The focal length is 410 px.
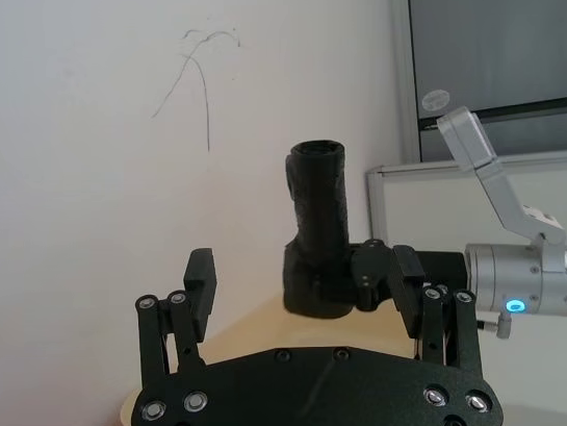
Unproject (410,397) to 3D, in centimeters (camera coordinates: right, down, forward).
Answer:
(3.3, 4.8, 10.4)

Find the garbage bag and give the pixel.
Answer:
(319, 206)

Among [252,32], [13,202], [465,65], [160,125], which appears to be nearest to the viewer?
[13,202]

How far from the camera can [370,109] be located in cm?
89.6

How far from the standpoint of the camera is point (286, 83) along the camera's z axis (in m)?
0.620

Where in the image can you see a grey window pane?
(519, 34)

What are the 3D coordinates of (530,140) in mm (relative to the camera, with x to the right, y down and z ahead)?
(560, -165, 914)

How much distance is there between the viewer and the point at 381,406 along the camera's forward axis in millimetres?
102

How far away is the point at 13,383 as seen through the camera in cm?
34.0

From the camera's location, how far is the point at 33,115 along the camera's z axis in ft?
1.087

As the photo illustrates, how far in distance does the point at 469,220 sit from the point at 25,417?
0.755 m

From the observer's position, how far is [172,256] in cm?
46.5

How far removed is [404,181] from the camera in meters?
0.847

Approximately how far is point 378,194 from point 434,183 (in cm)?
11.8

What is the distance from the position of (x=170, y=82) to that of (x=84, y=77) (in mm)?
96

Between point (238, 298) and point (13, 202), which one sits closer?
point (13, 202)

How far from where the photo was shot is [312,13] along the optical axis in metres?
0.680

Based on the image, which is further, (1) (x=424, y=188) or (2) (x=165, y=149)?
(1) (x=424, y=188)

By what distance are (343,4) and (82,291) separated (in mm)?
680
